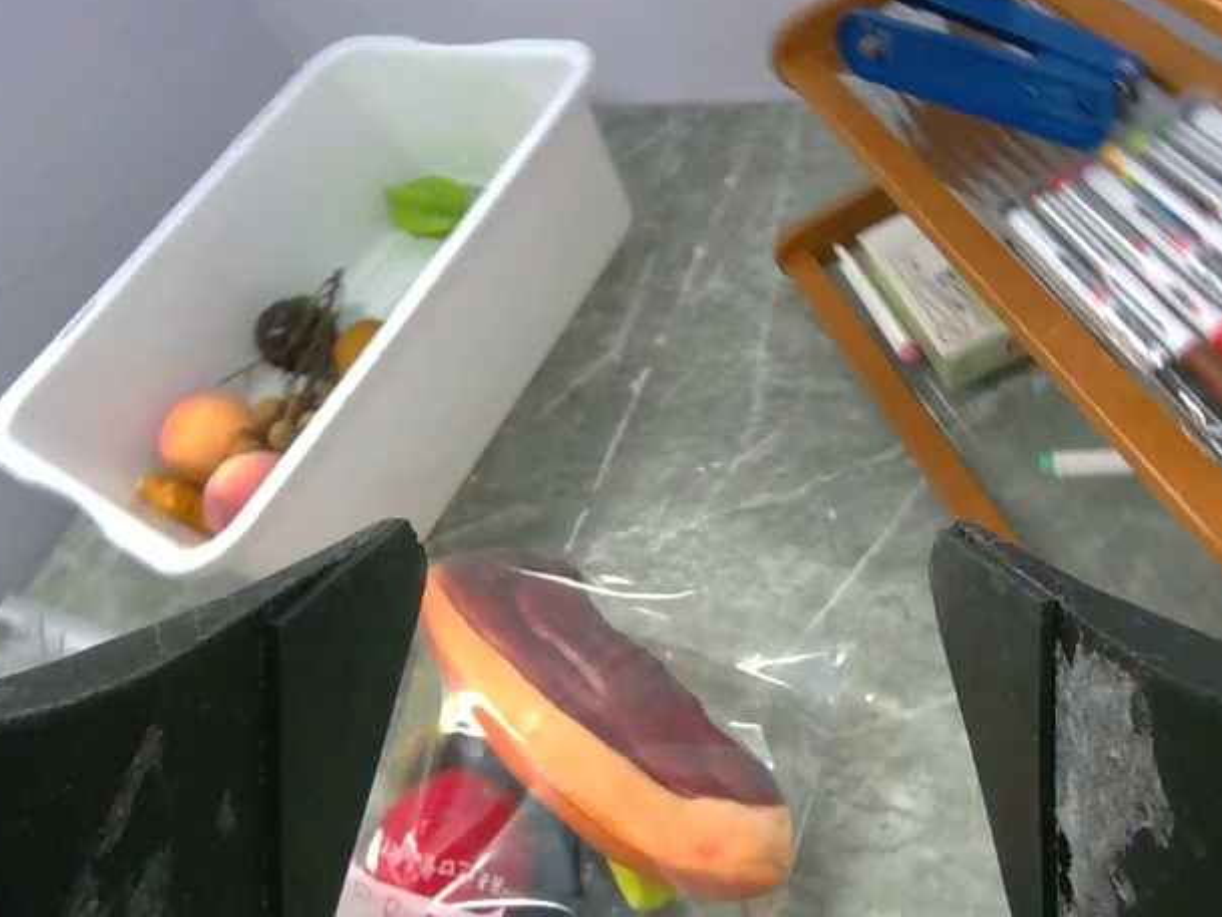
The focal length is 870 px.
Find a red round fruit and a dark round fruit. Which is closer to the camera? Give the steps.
Red round fruit: pixel (452, 851), depth ≈ 36.7 cm
Dark round fruit: pixel (293, 324), depth ≈ 69.4 cm
Comparison: 36.7 < 69.4
Answer: red round fruit
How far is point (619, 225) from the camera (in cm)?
67.5
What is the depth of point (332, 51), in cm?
72.2
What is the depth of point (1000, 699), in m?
0.11
